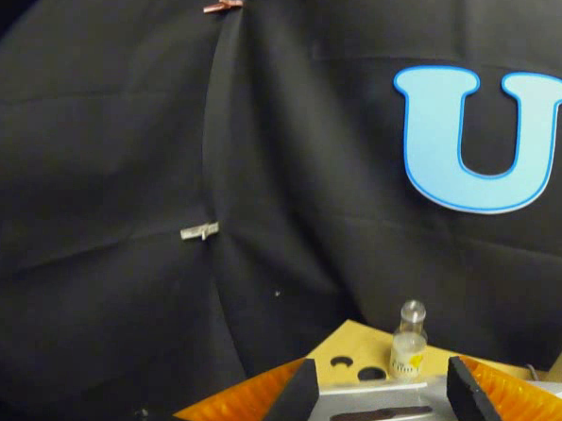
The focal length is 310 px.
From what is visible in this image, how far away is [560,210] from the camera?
1.156ft

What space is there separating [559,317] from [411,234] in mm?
381

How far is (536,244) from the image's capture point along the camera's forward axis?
1.283 feet

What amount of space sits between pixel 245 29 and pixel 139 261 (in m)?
0.73

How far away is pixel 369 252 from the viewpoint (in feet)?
2.00

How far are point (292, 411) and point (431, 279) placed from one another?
1.742 ft

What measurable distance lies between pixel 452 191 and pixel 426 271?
194mm

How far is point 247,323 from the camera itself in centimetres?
87.8

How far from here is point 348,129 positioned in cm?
58.3

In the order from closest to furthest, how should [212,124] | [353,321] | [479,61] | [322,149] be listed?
[479,61] < [322,149] < [353,321] < [212,124]

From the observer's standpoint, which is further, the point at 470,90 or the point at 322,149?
the point at 322,149

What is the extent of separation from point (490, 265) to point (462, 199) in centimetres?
15.7

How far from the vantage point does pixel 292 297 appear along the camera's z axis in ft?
2.60

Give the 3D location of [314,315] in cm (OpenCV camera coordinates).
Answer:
(7.7, 32.1, 76.9)

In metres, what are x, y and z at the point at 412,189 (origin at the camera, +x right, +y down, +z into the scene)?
(0.243, -0.048, 0.525)

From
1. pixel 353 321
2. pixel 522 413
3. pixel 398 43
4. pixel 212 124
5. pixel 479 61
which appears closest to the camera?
pixel 522 413

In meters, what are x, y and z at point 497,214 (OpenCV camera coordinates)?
(0.375, 0.002, 0.431)

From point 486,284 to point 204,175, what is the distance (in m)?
0.75

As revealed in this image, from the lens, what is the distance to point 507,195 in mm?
413

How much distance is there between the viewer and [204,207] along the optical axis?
840 millimetres

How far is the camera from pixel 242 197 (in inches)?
31.75

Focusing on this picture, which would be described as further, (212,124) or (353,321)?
(212,124)

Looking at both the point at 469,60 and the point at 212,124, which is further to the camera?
the point at 212,124
